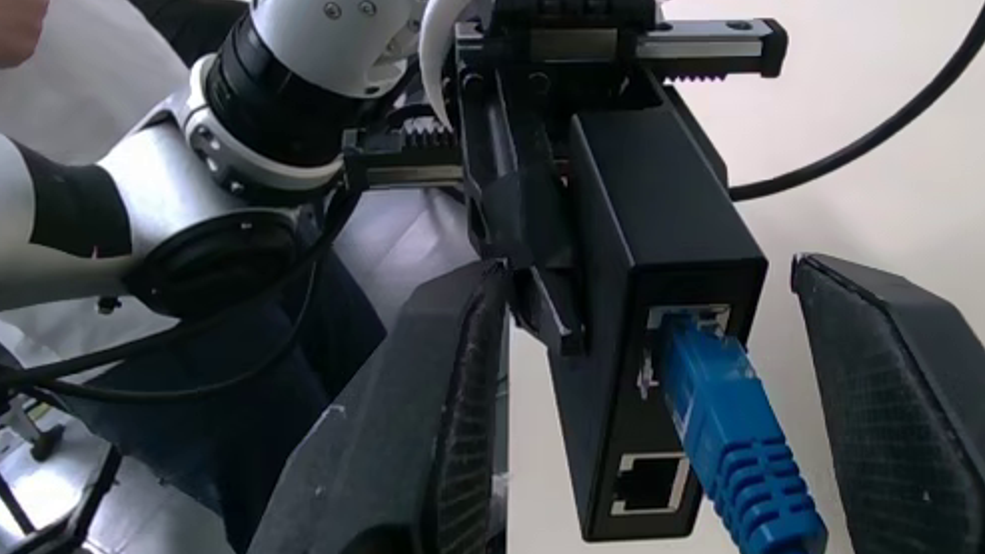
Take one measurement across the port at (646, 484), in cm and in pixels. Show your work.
Physical size ≈ 1.1 cm
Opposite edges: (616, 484), (686, 484)
Size in pixels = 686 − 616 = 70 px
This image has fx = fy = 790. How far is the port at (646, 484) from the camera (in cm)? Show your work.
Depth = focal length × physical size ÷ size in pixels = 790 × 1.1 ÷ 70 = 12.4 cm
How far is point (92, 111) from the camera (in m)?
0.71
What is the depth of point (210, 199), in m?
0.28
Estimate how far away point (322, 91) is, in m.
0.25
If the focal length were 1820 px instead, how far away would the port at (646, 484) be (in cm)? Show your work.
Depth = focal length × physical size ÷ size in pixels = 1820 × 1.1 ÷ 70 = 28.6 cm
